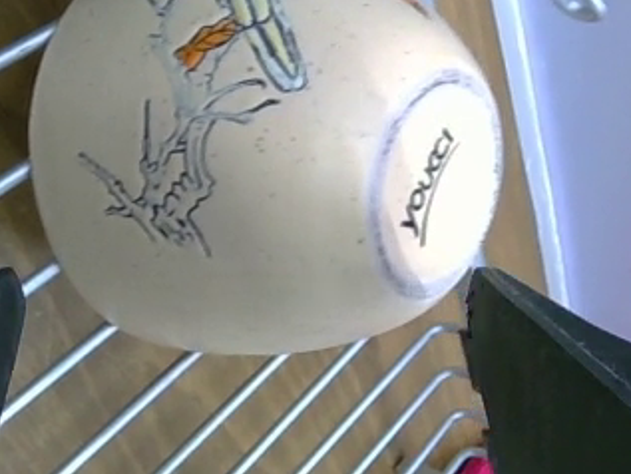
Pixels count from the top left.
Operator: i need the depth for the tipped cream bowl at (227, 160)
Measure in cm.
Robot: 14.4 cm.
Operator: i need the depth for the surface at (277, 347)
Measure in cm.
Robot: 16.6 cm.
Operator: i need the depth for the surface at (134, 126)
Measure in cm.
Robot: 14.8 cm.
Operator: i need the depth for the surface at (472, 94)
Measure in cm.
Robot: 16.3 cm.
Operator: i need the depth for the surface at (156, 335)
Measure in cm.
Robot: 17.1 cm.
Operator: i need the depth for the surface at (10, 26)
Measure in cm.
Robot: 19.9 cm.
